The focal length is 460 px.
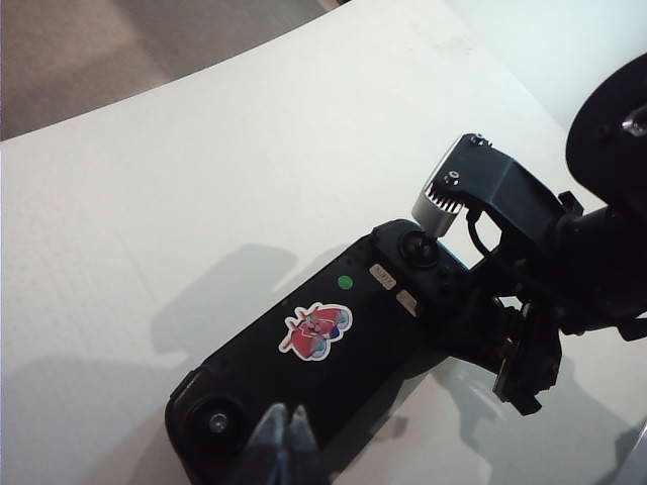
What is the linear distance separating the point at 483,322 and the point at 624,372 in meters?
0.187

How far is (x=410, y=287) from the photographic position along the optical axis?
31.4cm

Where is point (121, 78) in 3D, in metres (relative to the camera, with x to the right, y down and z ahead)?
(-0.566, -0.447, 1.244)

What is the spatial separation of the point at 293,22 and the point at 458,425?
1513mm

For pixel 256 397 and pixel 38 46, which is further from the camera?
pixel 38 46

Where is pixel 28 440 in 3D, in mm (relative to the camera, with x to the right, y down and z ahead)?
(-159, 103, 241)

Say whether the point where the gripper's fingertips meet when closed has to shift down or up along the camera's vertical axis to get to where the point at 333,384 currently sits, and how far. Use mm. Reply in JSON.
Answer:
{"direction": "down", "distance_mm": 46}

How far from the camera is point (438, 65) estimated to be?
19.03 inches

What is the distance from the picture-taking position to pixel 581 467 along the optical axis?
1.128 ft

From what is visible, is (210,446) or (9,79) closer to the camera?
(210,446)

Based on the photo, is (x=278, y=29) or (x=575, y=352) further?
(x=278, y=29)

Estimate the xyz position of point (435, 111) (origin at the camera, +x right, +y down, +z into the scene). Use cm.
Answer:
(10.2, -13.0, 45.3)

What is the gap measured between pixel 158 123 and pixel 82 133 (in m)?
0.051

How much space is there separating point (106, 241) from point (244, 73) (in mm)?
187

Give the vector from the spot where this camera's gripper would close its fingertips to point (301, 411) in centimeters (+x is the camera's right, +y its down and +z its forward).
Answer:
(-0.7, 5.4, 15.7)

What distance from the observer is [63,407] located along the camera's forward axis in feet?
0.827

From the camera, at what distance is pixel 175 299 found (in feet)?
0.971

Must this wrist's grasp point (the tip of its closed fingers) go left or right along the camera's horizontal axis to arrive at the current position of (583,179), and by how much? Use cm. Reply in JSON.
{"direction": "right", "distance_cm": 12.2}

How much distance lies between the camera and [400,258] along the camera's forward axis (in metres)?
0.318

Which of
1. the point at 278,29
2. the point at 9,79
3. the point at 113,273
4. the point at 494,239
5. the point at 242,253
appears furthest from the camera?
the point at 278,29

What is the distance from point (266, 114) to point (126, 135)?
110 mm

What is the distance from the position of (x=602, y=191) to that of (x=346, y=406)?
17.6cm

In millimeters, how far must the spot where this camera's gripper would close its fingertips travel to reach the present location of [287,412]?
175

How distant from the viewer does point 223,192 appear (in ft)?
1.114

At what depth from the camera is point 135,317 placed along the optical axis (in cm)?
28.4

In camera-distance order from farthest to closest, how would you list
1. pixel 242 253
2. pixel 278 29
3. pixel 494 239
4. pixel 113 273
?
pixel 278 29
pixel 494 239
pixel 242 253
pixel 113 273

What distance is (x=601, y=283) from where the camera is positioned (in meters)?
0.235
